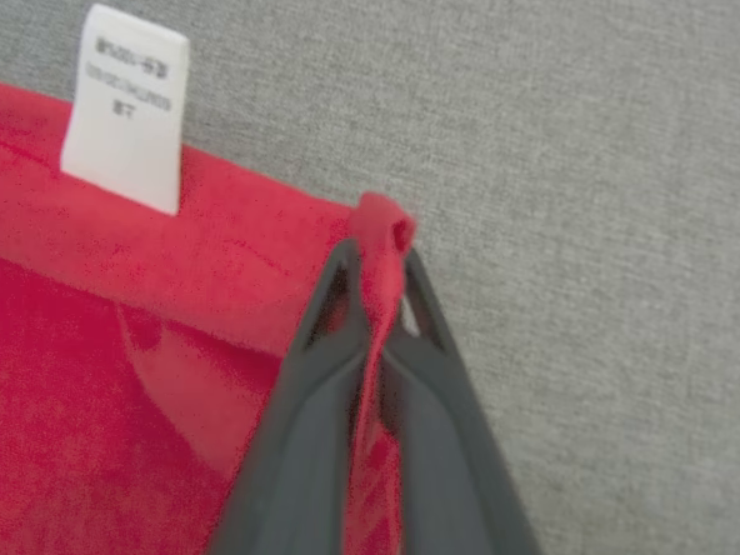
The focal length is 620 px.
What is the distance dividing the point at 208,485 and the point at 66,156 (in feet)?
0.26

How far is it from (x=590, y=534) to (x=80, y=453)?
11.4 centimetres

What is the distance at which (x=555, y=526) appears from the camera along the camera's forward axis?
0.14 meters

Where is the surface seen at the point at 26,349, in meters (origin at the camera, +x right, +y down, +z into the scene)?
(-0.076, 0.016, 0.137)

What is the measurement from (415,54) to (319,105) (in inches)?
1.24

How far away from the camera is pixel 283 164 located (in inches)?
5.96

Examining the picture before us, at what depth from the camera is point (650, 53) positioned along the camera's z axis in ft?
0.57

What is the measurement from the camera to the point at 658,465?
0.485 ft

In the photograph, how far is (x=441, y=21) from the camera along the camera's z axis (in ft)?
0.55

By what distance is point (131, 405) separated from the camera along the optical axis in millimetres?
136

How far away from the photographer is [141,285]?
5.33 inches

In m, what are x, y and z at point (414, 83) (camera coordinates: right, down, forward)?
(0.012, -0.053, 0.162)

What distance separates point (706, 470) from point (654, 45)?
0.389ft

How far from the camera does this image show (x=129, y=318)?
139 millimetres

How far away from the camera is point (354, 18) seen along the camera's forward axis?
6.48 inches

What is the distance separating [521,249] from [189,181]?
0.08 metres

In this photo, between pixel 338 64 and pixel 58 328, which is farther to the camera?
pixel 338 64

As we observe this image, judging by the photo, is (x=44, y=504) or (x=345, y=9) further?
(x=345, y=9)

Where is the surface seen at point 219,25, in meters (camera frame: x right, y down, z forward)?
(-0.040, -0.068, 0.159)

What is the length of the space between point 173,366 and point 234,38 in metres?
0.09
